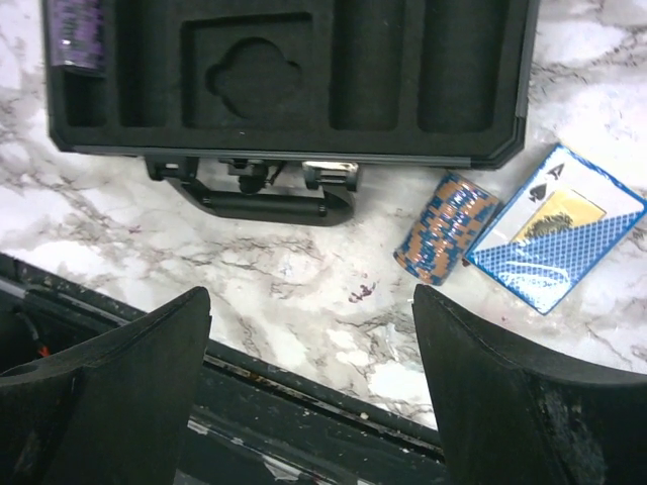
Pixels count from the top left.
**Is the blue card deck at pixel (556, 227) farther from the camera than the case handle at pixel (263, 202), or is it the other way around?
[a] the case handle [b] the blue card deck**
[a] the case handle

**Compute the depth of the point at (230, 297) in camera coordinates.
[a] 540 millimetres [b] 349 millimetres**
[b] 349 millimetres

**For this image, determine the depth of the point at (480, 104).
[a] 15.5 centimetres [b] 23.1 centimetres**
[b] 23.1 centimetres

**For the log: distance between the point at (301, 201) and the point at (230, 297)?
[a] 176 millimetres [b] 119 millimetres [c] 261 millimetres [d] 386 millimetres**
[b] 119 millimetres

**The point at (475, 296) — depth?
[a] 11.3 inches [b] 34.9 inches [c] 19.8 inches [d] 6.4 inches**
[a] 11.3 inches

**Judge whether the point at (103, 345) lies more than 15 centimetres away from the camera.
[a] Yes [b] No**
[b] No

